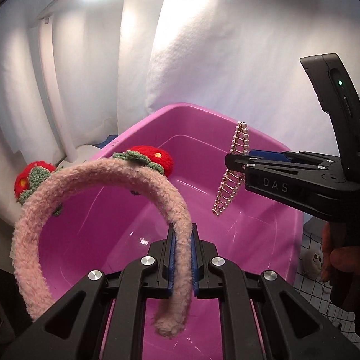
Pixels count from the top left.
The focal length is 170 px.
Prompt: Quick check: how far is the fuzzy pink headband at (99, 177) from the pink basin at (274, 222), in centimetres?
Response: about 22.8 centimetres

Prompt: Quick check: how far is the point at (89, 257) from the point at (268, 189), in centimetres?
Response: about 26.6 centimetres

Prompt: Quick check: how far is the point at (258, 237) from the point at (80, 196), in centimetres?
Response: about 26.2 centimetres

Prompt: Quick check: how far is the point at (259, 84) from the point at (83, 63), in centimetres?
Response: about 36.5 centimetres

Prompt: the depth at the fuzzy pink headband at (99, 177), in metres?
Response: about 0.138 metres

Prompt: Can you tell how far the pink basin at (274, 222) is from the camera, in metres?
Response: about 0.214 metres

